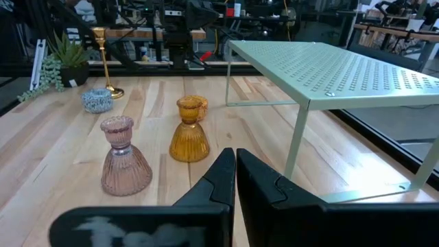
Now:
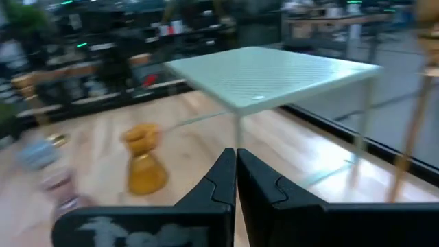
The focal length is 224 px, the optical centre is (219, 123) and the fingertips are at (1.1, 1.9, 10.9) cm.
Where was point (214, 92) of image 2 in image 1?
[281, 79]
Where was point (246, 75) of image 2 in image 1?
[314, 69]
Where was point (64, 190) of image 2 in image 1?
[121, 137]
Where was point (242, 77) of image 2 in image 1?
[310, 71]
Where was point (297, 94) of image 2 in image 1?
[372, 100]
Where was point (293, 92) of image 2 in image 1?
[370, 97]
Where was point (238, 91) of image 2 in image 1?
[306, 83]
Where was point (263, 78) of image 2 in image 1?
[333, 76]
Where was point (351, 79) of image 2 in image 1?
[433, 100]
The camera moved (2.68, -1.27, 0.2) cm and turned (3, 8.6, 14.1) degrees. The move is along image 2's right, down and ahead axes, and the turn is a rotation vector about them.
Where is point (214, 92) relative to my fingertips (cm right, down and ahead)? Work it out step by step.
Same point in image 1: (281, 79)
Lens distortion: small
With the camera's turn undone = (281, 79) rotated by (-3, -8.6, -14.1) degrees = (235, 83)
Shift in x = 235 - 214 = 21 px
Pixels from centre = 235 - 219 = 16 px
Depth = (focal length * move right - pixels from centre * move ahead) / shift = (224 * 2.68 - 16 * 0.2) / 21 = (600.32 - 3.2) / 21 = 597.12 / 21 = 28.4 cm
Right of the camera = (x - centre x) * depth / focal length = (214 - 219) * 28.4 / 224 = -0.6 cm
Down from the camera = (y - centre y) * depth / focal length = (92 - 123) * 28.4 / 224 = -3.9 cm
Offset = (right, down, depth) - fingertips = (-0.6, -3.9, 28.4) - (1.1, 1.9, 10.9) = (-1.7, -5.8, 17.5) cm
Between the fingers? no
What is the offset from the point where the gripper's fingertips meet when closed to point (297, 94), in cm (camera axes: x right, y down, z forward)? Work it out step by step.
Same point in image 1: (372, 100)
Lens distortion: small
With the camera's turn undone = (372, 100) rotated by (-3, -8.6, -14.1) degrees = (319, 84)
Shift in x = 319 - 297 = 22 px
Pixels from centre = 319 - 219 = 100 px
Depth = (focal length * move right - pixels from centre * move ahead) / shift = (224 * 2.68 - 100 * 0.2) / 22 = (600.32 - 20) / 22 = 580.32 / 22 = 26.4 cm
Right of the camera = (x - centre x) * depth / focal length = (297 - 219) * 26.4 / 224 = 9.2 cm
Down from the camera = (y - centre y) * depth / focal length = (94 - 123) * 26.4 / 224 = -3.4 cm
Offset = (right, down, depth) - fingertips = (9.2, -3.4, 26.4) - (1.1, 1.9, 10.9) = (8.1, -5.3, 15.5) cm
Between the fingers? no
